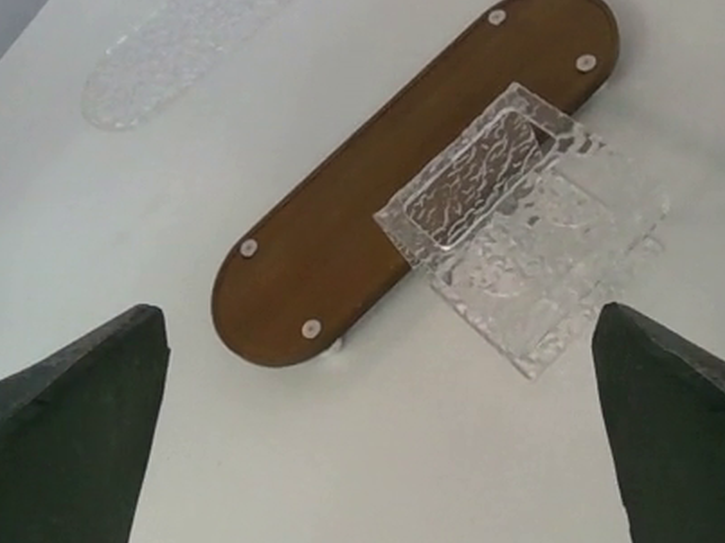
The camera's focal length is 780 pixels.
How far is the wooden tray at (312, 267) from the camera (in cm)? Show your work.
Real size ≈ 30.8 cm
Edges: (227, 344), (600, 0)
Size in the image = √((600 − 227)² + (344 − 0)²) = 507 px
Distance from the camera = focal length × real size / size in the image = 780 × 30.8 / 507 = 47.4 cm
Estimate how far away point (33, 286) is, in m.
0.586
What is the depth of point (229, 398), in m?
0.468
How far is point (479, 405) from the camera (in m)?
0.406
